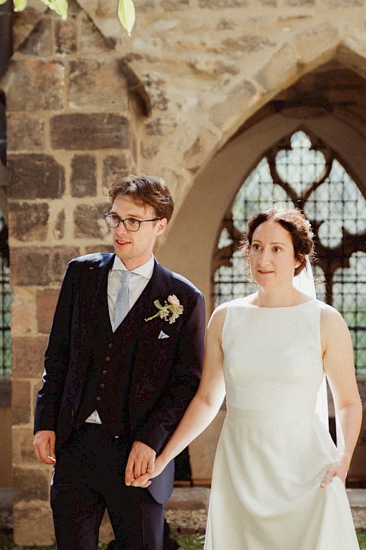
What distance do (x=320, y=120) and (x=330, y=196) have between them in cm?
87

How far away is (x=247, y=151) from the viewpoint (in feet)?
33.3

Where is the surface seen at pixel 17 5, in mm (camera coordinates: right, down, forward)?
(-510, -825, 2894)

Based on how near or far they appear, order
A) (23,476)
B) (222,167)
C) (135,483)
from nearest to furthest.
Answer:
(135,483), (23,476), (222,167)

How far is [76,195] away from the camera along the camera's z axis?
5.63 metres

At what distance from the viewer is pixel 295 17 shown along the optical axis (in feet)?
20.1

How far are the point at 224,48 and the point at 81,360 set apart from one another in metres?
3.75

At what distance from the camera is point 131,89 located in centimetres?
566

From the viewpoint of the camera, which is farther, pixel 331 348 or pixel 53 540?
pixel 53 540

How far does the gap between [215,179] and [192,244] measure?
75 centimetres

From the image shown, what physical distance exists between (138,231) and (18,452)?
10.2 ft

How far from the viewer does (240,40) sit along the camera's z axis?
6.12 m

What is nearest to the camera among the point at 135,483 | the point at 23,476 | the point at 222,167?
the point at 135,483

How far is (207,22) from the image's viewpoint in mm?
6115

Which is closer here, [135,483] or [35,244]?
[135,483]

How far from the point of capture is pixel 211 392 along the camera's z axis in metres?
2.88

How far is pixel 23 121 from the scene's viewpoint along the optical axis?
18.5ft

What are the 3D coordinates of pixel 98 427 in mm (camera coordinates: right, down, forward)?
(-266, 480, 2828)

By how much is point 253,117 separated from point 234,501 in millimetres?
7616

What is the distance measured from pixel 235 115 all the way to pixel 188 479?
4522mm

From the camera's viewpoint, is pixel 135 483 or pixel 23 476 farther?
pixel 23 476

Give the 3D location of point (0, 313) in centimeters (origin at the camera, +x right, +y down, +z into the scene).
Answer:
(-197, 42, 983)

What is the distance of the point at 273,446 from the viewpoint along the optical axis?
105 inches
